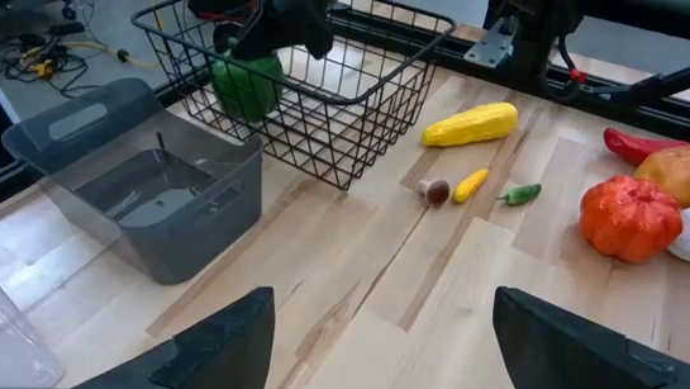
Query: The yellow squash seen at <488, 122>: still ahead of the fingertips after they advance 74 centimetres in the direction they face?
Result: No
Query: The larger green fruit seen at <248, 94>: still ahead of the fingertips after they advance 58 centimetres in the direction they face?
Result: No
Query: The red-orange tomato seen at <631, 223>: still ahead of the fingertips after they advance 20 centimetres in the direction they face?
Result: Yes
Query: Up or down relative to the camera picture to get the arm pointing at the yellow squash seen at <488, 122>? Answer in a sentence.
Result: To be aimed dead at the yellow squash seen at <488, 122>, I should move in my camera view up.
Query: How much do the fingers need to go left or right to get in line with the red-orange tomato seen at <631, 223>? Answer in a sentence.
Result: Lining my fingers up with the red-orange tomato seen at <631, 223> takes a sideways move of 23.5 centimetres right.
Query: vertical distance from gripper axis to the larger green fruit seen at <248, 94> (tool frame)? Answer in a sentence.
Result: To line the gripper up with the larger green fruit seen at <248, 94> in its own frame, it must move 4.4 centimetres up.
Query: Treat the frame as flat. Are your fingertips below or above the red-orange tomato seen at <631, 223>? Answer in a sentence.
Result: The fingertips appear below the red-orange tomato seen at <631, 223> in the frame.
